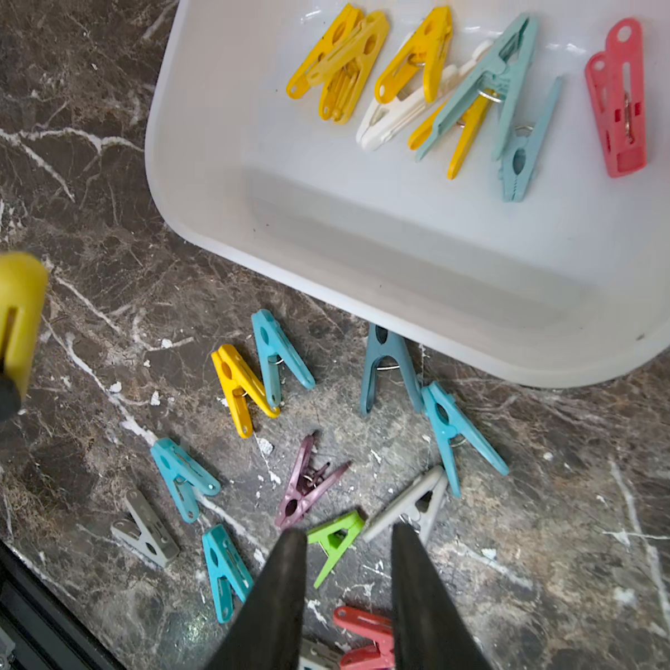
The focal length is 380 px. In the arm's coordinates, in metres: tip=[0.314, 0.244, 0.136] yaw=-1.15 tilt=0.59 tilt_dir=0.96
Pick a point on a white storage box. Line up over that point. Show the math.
White storage box: at (392, 243)
Spot straight below the gripper: (419, 436)
Error right in the picture ≈ -0.014 m
Error up in the picture ≈ 0.101 m
Picture right, in the arm's axes = (cos(yaw), sin(yaw)) = (cos(-1.15), sin(-1.15)) = (0.408, -0.913)
Picture up, in the arm's axes = (-sin(yaw), cos(yaw)) = (0.913, 0.408)
Move = error right · picture right + error up · picture up = -0.014 · (0.408, -0.913) + 0.101 · (0.913, 0.408) = (0.087, 0.054) m
Goal = tip + move = (0.314, 0.244) + (0.087, 0.054) = (0.401, 0.298) m
Distance to move = √(0.087² + 0.054²) = 0.102 m
Lined up to begin with (within 0.02 m)? 0.102 ≥ 0.02, so no
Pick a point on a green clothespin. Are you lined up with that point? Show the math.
Green clothespin: at (333, 539)
Spot straight below the gripper: (419, 436)
Error right in the picture ≈ -0.050 m
Error up in the picture ≈ -0.060 m
Picture right, in the arm's axes = (cos(yaw), sin(yaw)) = (cos(-1.15), sin(-1.15)) = (0.408, -0.913)
Picture up, in the arm's axes = (-sin(yaw), cos(yaw)) = (0.913, 0.408)
Move = error right · picture right + error up · picture up = -0.050 · (0.408, -0.913) + (-0.060) · (0.913, 0.408) = (-0.075, 0.021) m
Goal = tip + move = (0.314, 0.244) + (-0.075, 0.021) = (0.239, 0.265) m
Distance to move = √((-0.075)² + 0.021²) = 0.078 m
Lined up (within 0.02 m)? 0.078 ≥ 0.02, so no
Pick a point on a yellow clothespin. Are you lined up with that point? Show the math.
Yellow clothespin: at (3, 312)
Spot straight below the gripper: (419, 436)
Error right in the picture ≈ -0.089 m
Error up in the picture ≈ 0.055 m
Picture right, in the arm's axes = (cos(yaw), sin(yaw)) = (cos(-1.15), sin(-1.15)) = (0.408, -0.913)
Picture up, in the arm's axes = (-sin(yaw), cos(yaw)) = (0.913, 0.408)
Move = error right · picture right + error up · picture up = -0.089 · (0.408, -0.913) + 0.055 · (0.913, 0.408) = (0.014, 0.104) m
Goal = tip + move = (0.314, 0.244) + (0.014, 0.104) = (0.328, 0.348) m
Distance to move = √(0.014² + 0.104²) = 0.105 m
Lined up (within 0.02 m)? 0.105 ≥ 0.02, so no
